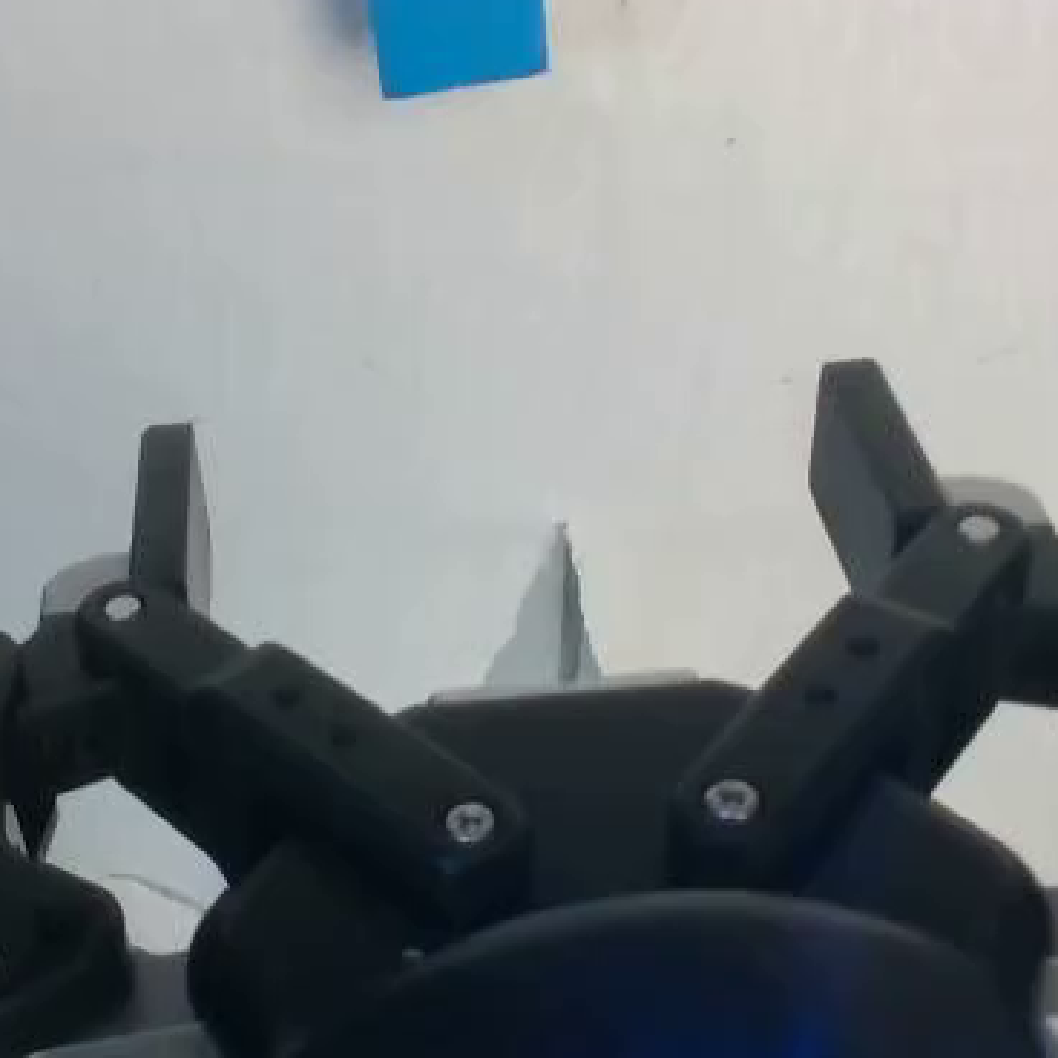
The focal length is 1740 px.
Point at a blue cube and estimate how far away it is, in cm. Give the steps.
Pixel: (455, 18)
Edges: (371, 27), (545, 8)
Size in pixels = sqrt((545 - 371)**2 + (27 - 8)**2) = 175 px
True size ~ 4.9 cm
Distance = focal length * true size / size in pixels = 1740 * 4.9 / 175 = 48.7 cm
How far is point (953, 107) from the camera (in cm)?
56.9
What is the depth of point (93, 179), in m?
0.594
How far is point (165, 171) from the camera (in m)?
0.591
